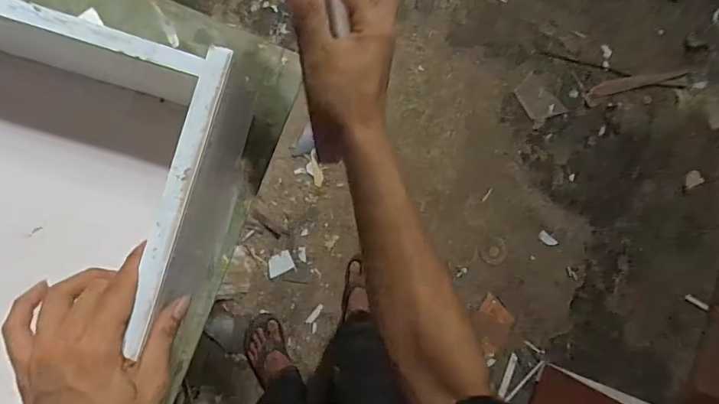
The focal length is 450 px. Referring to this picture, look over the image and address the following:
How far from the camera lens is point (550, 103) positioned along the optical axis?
1428 millimetres

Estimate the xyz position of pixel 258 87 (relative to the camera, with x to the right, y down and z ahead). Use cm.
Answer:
(-11.3, -12.8, 50.3)

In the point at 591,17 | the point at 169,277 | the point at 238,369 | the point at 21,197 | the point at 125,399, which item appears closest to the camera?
the point at 125,399

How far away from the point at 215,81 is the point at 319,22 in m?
0.088

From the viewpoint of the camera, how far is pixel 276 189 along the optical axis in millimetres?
1340

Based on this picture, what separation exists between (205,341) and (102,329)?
44.47 inches

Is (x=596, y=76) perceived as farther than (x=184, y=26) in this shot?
Yes

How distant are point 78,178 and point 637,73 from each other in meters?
1.591

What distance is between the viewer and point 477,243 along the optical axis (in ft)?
4.653

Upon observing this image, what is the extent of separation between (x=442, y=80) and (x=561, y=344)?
86.8cm

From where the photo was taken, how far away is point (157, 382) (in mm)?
302

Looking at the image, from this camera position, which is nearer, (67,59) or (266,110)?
(266,110)

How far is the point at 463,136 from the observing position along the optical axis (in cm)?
140.4

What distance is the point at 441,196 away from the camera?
137.9cm

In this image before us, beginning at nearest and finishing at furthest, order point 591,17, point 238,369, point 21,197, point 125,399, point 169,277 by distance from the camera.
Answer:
point 125,399
point 169,277
point 21,197
point 238,369
point 591,17

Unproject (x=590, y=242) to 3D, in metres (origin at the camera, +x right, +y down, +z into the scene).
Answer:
(0.728, 0.129, 1.412)

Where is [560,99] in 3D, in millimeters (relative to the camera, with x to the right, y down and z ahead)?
(645, -330, 1442)

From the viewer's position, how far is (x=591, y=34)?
1428 millimetres

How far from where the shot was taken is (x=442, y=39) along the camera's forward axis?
1381mm

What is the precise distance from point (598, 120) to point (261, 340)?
124.9 cm

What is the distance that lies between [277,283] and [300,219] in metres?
0.201

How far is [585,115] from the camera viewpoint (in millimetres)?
1448

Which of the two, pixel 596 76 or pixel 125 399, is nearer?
pixel 125 399
